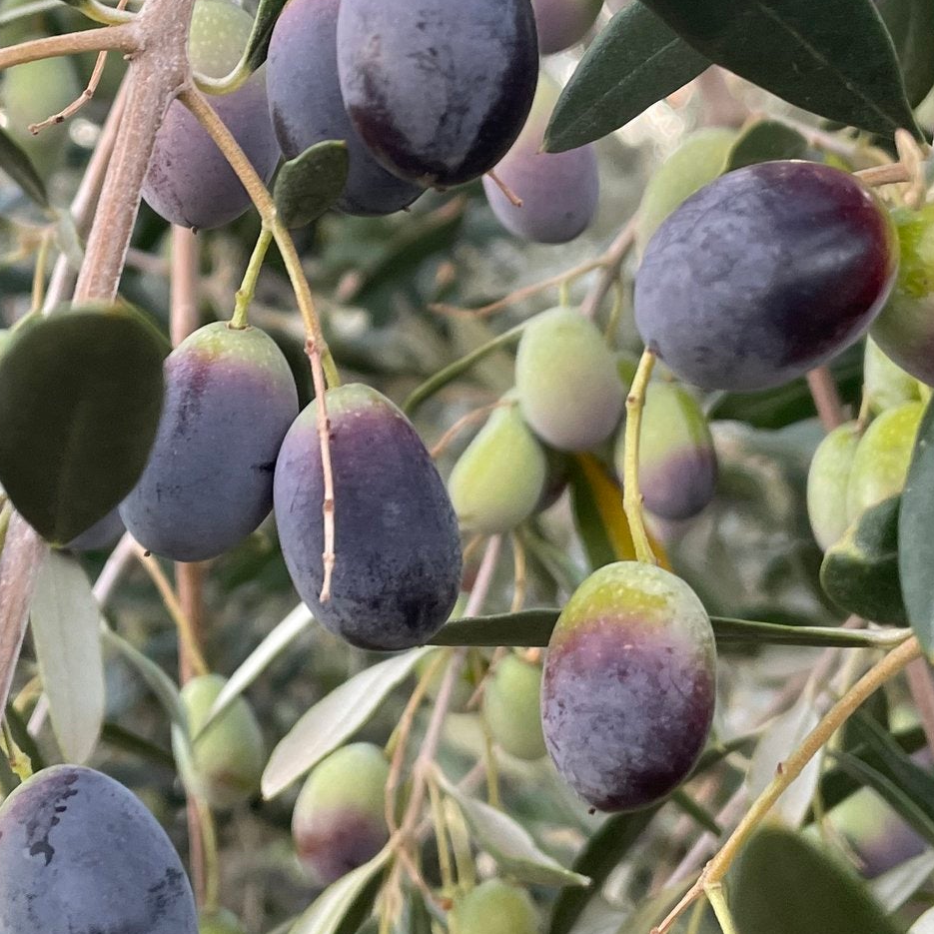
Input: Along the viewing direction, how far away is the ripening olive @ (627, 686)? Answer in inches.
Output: 7.4 in
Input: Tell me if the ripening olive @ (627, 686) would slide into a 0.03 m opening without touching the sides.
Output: yes
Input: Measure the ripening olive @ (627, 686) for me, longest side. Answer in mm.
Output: 21 mm
